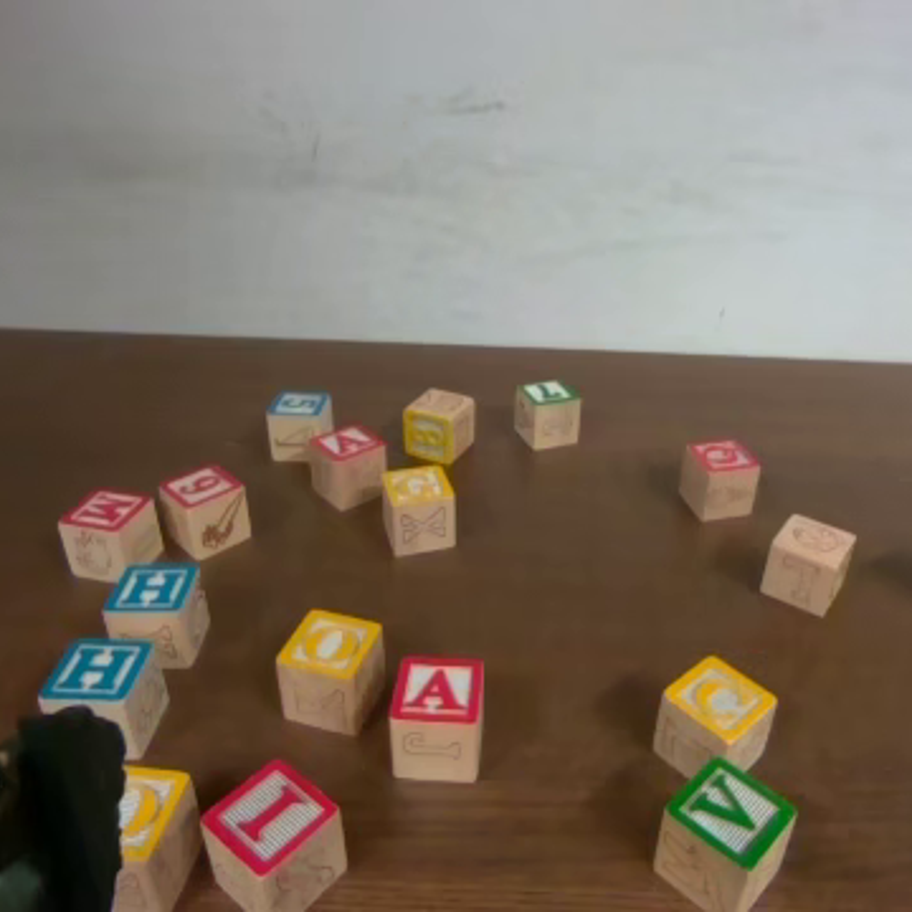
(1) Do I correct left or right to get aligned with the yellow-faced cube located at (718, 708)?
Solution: right
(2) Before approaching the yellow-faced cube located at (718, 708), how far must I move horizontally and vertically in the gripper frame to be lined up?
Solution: right 6.8 centimeters, then down 13.2 centimeters
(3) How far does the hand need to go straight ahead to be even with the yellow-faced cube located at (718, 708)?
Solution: about 14.8 centimeters
